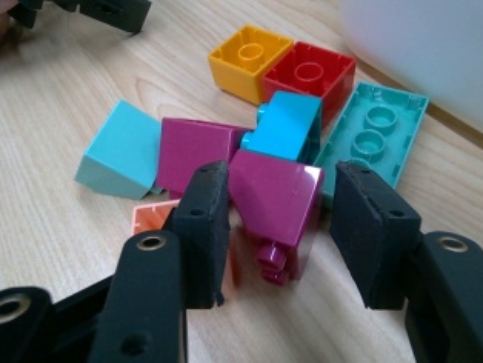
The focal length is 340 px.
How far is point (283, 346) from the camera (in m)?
0.109
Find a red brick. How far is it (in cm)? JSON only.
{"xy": [309, 73], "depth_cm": 15.7}
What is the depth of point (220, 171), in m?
0.094
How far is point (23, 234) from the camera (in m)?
0.149
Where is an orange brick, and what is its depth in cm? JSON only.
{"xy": [148, 217], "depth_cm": 10.3}
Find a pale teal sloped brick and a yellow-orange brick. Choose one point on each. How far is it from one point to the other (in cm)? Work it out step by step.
Pale teal sloped brick: pixel (120, 153), depth: about 13.6 cm
Yellow-orange brick: pixel (248, 59), depth: about 16.3 cm
Offset in the image plane: about 7.0 cm
Depth offset = 16.3 - 13.6 = 2.7 cm
Straight-line distance = sqrt(offset in the image plane^2 + depth offset^2) = sqrt(7.0^2 + 2.7^2) = 7.5 cm
